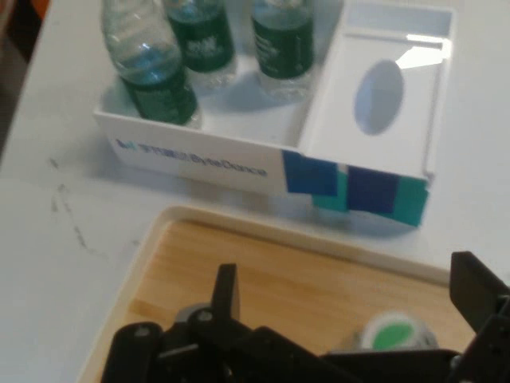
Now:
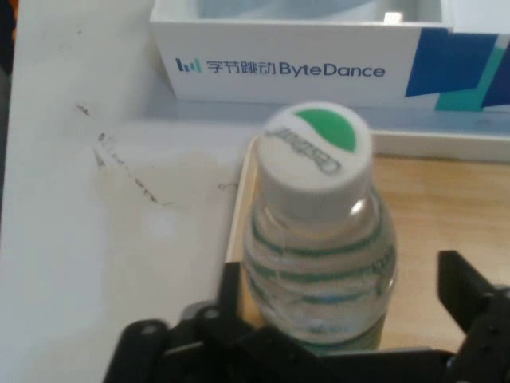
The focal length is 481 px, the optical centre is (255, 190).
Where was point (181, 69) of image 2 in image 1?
[121, 146]
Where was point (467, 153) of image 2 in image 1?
[318, 247]
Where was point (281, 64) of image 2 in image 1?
[192, 155]
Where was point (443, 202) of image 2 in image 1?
[289, 283]
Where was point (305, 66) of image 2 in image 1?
[209, 159]
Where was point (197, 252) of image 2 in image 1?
[100, 292]
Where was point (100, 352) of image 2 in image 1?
[13, 354]
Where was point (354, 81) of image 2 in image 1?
[246, 175]
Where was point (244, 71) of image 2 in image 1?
[166, 155]
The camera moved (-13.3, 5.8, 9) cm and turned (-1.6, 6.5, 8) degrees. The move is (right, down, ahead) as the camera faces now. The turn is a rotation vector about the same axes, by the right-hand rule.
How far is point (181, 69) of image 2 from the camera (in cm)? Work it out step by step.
In image 1: (121, 146)
Lens distortion: small
With the camera's turn undone = (121, 146) rotated by (1.6, -6.5, -8) degrees = (54, 154)
Disparity in x = 54 − 181 = -127 px
Pixels from centre = 54 − 255 = -201 px
Depth = (focal length × move right − pixels from centre × move ahead) / disparity = (481 × (-13.3) − (-201) × 9) / (-127) = (-6397.3 − (-1809)) / (-127) = -4588.3 / (-127) = 36.1 cm
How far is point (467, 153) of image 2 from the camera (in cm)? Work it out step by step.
In image 1: (318, 247)
Lens distortion: small
With the camera's turn undone = (318, 247) rotated by (1.6, -6.5, -8) degrees = (269, 228)
Disparity in x = 269 − 467 = -198 px
Pixels from centre = 269 − 255 = 14 px
Depth = (focal length × move right − pixels from centre × move ahead) / disparity = (481 × (-13.3) − 14 × 9) / (-198) = (-6397.3 − 126) / (-198) = -6523.3 / (-198) = 32.9 cm
